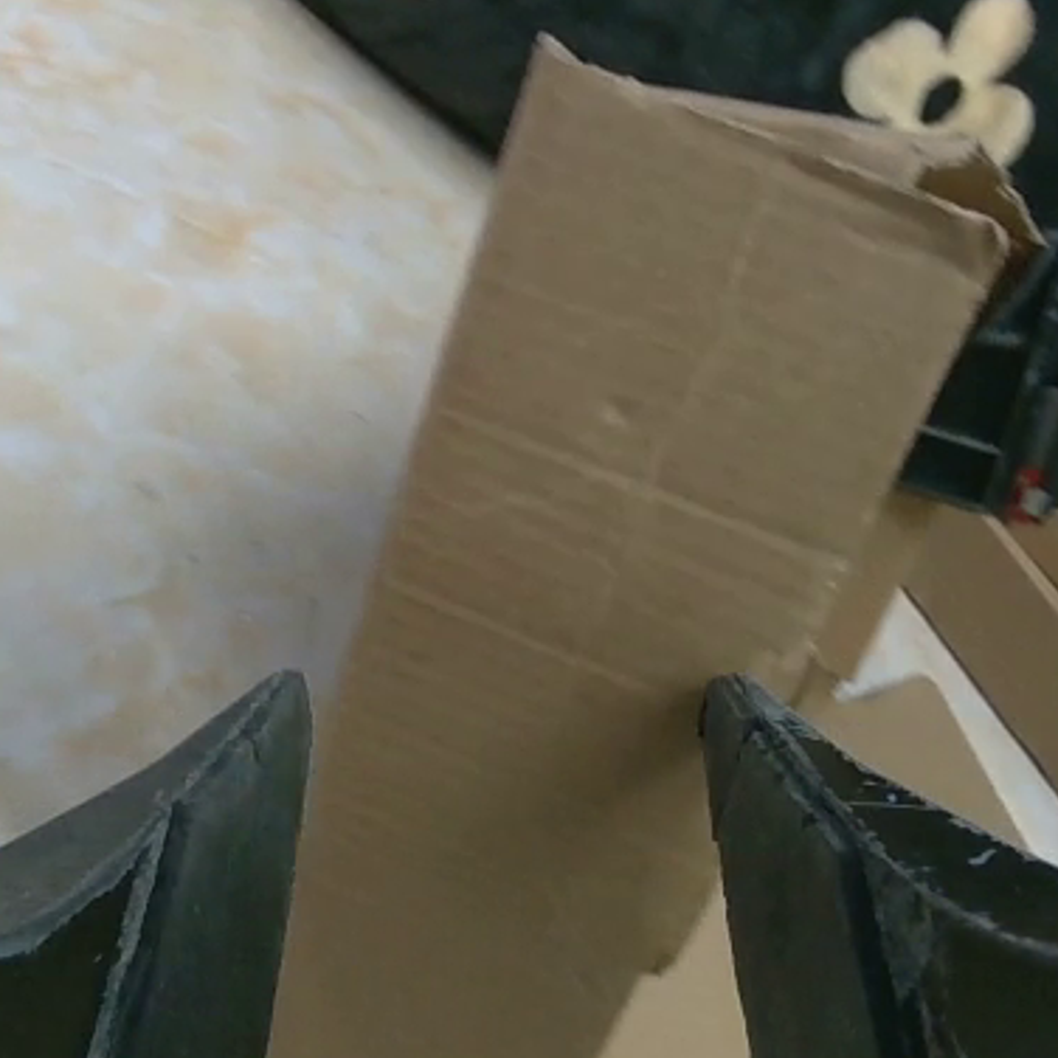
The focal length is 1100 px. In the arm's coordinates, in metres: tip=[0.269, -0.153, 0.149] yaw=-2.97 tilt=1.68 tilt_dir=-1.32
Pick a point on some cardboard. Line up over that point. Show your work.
Cardboard: at (713, 319)
Spot straight below the gripper: (430, 787)
Gap right in the image ≈ -0.003 m
Gap up in the image ≈ 0.028 m
Image right, in the arm's axes = (cos(yaw), sin(yaw)) = (cos(-2.97), sin(-2.97)) = (-0.985, -0.171)
Image up, in the arm's axes = (-sin(yaw), cos(yaw)) = (0.171, -0.985)
Move = gap right × image right + gap up × image up = -0.003 × (-0.985, -0.171) + 0.028 × (0.171, -0.985) = (0.008, -0.027) m
New position = tip + move = (0.269, -0.153) + (0.008, -0.027) = (0.277, -0.180) m
Length of the move = √(0.008² + (-0.027)²) = 0.028 m
Lined up already (within 0.02 m)? 0.028 ≥ 0.02, so no
